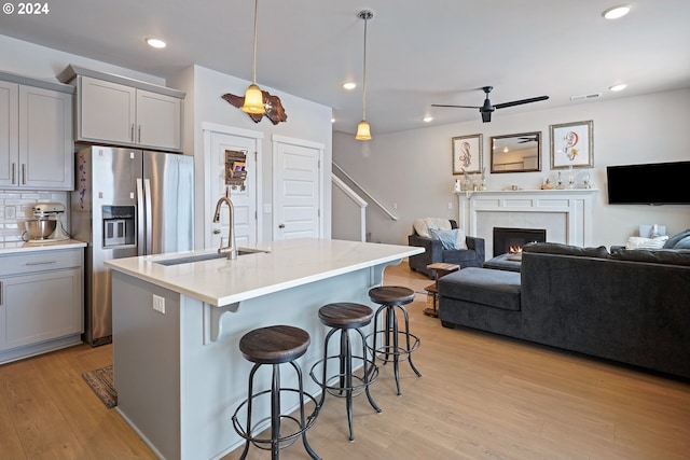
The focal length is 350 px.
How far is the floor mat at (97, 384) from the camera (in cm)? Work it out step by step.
Edges: (97, 368), (109, 409)
True span ≈ 29.4 cm
Span in the image = √((109 − 97)² + (409 − 368)²) = 43 px
Depth = focal length × true span / span in the image = 350 × 29.4 / 43 = 239.3 cm
